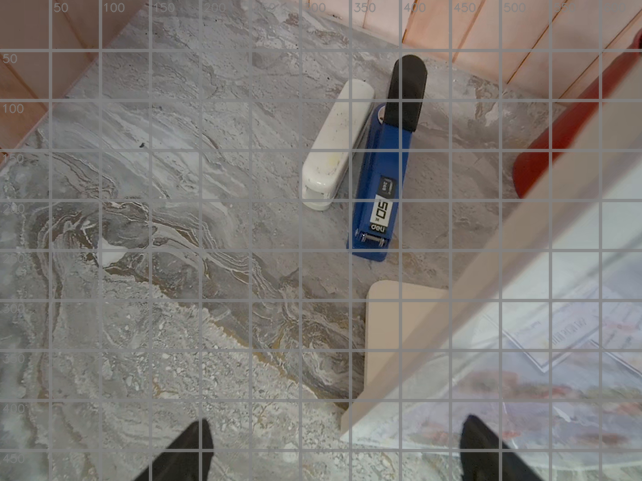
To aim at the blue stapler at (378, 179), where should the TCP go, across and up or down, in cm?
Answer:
3.2 centimetres to the right and 3.6 centimetres up.
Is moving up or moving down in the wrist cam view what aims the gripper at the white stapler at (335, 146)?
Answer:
Up from the camera's view.
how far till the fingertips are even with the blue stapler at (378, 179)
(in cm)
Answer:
Approximately 15.7 centimetres.
